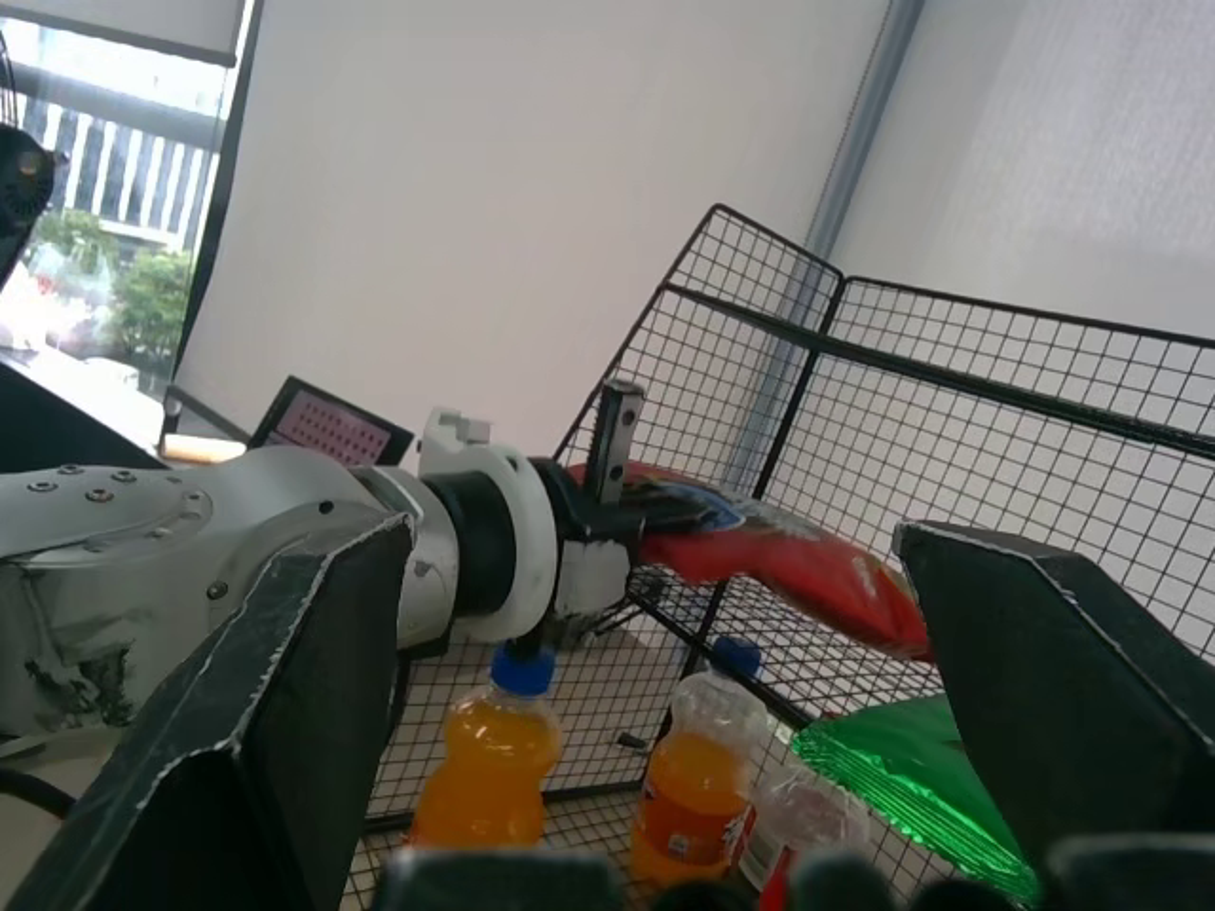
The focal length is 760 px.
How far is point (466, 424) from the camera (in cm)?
26.9
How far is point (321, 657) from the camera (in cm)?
7.1
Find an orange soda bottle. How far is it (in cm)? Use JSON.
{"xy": [479, 801], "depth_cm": 32.9}
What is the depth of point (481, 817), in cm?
32.8
